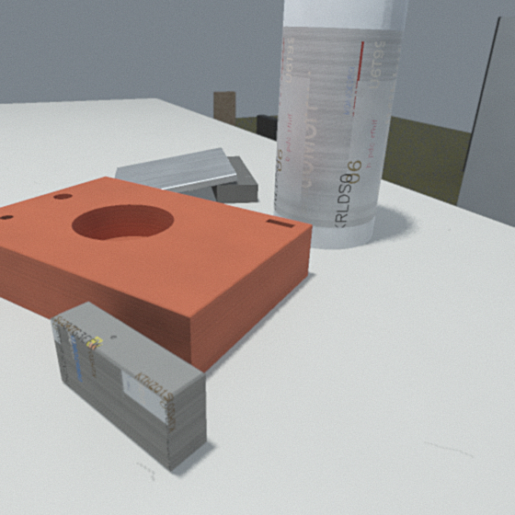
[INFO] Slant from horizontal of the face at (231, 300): 90°
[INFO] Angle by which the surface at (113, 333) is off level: 0°
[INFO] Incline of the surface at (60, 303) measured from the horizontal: 90°
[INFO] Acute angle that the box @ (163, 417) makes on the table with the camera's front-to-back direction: 52°
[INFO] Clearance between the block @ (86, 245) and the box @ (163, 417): 0.4 in
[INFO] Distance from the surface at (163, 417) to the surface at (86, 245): 4.3 in
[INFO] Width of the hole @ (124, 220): 2.0 in
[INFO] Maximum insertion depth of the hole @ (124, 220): 0.8 in
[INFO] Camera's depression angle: 26°
